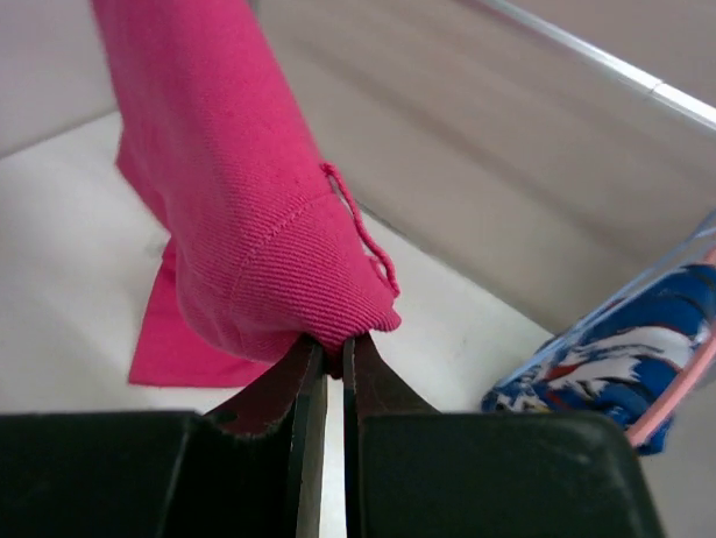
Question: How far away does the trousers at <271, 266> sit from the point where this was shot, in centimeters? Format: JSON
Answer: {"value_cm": 13.1}

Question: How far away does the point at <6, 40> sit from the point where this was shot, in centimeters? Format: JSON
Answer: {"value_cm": 71.2}

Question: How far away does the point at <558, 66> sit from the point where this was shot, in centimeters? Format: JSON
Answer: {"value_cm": 58.4}

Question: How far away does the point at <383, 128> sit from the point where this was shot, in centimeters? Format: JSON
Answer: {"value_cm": 80.4}

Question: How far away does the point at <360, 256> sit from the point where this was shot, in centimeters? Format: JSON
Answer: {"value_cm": 14.6}

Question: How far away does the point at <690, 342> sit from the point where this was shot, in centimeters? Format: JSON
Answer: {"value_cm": 44.6}

